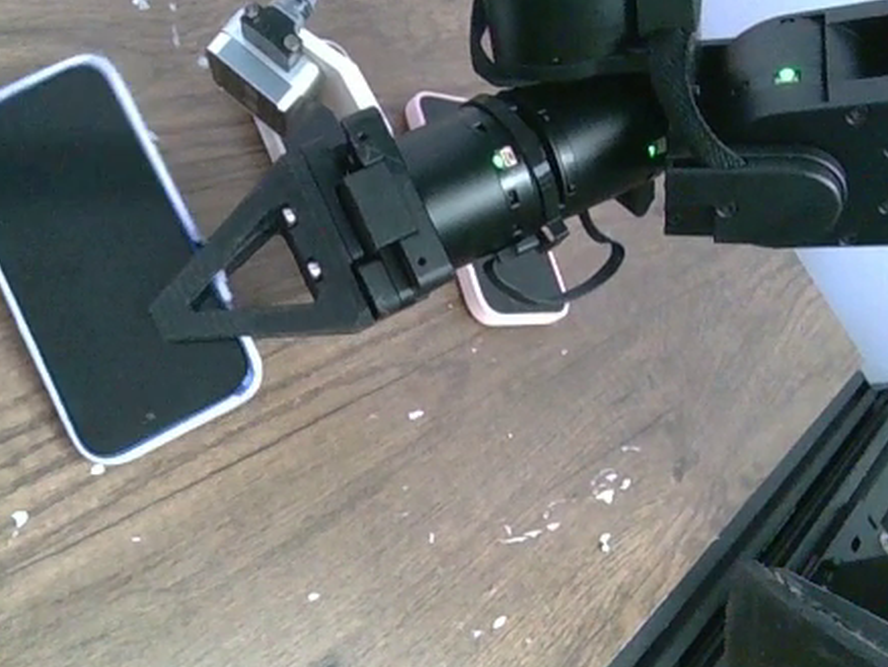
How far am I from the phone at (x=80, y=217), measured at the fingertips? A rough figure will do.
=> 26 centimetres
